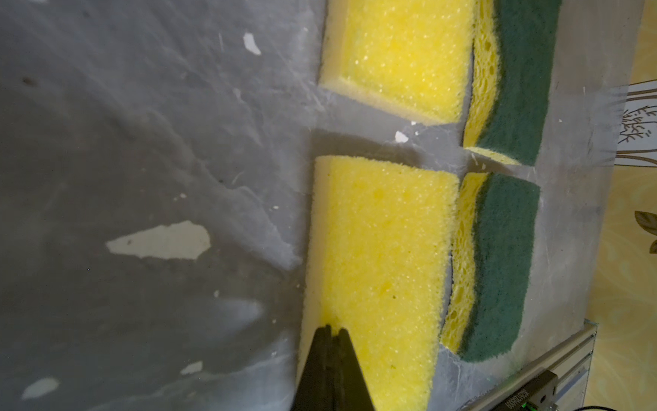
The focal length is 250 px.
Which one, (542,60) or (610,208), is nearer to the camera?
(542,60)

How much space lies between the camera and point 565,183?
0.27m

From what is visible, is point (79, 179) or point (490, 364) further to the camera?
point (490, 364)

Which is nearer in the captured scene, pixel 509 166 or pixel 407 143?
pixel 407 143

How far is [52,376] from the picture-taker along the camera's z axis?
0.228ft

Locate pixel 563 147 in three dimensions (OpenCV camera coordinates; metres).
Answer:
(0.240, -0.056, 0.256)

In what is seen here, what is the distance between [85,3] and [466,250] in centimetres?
19.0

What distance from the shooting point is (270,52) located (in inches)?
3.52

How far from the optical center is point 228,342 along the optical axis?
3.72 inches

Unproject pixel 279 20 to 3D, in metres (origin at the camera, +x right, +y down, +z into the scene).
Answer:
(-0.018, -0.063, 0.090)

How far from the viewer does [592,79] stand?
11.05 inches

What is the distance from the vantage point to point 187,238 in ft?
0.27

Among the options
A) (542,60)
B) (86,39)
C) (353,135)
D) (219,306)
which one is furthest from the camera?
(542,60)

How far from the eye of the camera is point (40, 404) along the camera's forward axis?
6.9 centimetres

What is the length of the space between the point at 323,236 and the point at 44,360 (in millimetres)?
85

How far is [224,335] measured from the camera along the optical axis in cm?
9.3

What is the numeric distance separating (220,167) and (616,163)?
613 mm

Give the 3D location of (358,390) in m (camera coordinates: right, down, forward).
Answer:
(0.008, 0.045, 0.066)

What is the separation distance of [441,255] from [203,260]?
9.9 centimetres

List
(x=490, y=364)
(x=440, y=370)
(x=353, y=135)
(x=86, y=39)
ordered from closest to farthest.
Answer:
(x=86, y=39)
(x=353, y=135)
(x=440, y=370)
(x=490, y=364)

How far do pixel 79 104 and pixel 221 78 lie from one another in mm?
38

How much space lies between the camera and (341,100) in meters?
0.11

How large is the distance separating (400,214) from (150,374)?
102 mm
